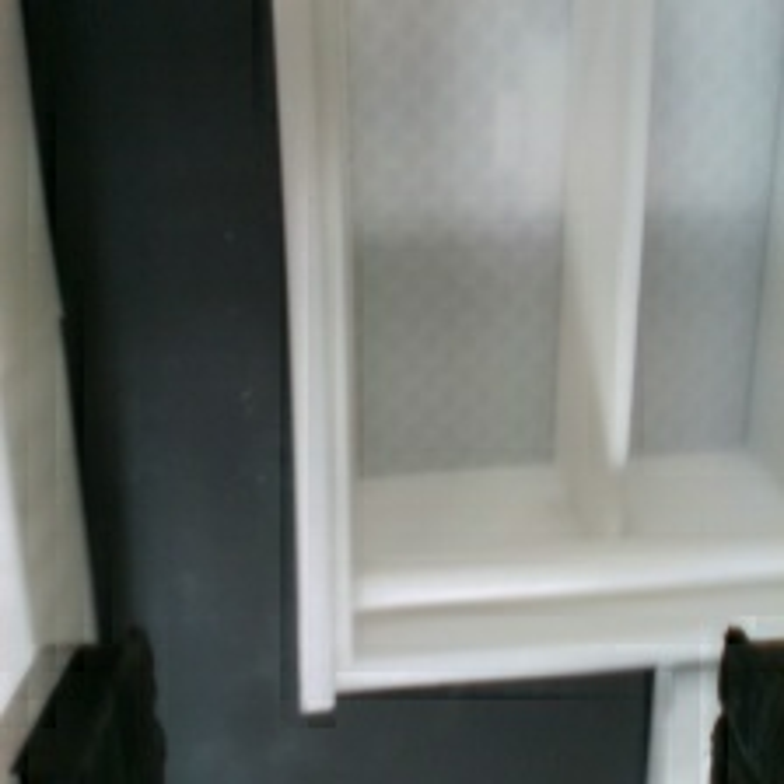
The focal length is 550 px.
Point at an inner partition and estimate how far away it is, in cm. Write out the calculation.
Position in the image: (596, 246)
Opposite edges: (566, 264), (640, 268)
Span in pixels = √((640 − 566)² + (268 − 264)²) = 74 px
Physical span ≈ 2.2 cm
Distance from the camera = focal length × physical span / span in pixels = 550 × 2.2 / 74 = 16.4 cm
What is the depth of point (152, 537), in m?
0.173
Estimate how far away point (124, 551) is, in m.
0.173
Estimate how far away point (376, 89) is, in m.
0.153
